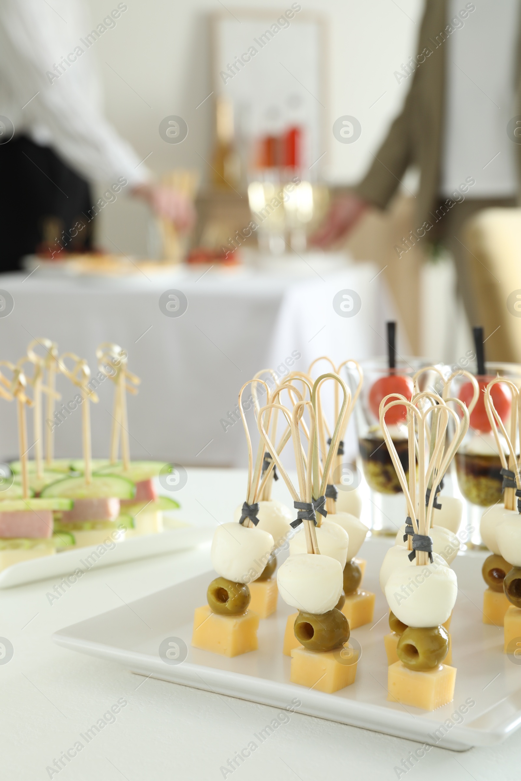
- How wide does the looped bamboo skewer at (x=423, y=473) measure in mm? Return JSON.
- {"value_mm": 16}
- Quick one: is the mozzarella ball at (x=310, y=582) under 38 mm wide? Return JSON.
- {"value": true}
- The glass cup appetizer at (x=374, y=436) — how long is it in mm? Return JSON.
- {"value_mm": 86}
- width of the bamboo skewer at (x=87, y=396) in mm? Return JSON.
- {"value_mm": 9}
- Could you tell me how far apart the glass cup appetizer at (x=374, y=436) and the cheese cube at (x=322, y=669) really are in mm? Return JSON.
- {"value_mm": 196}
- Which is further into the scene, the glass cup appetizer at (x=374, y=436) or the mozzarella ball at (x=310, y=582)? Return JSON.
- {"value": "glass cup appetizer"}
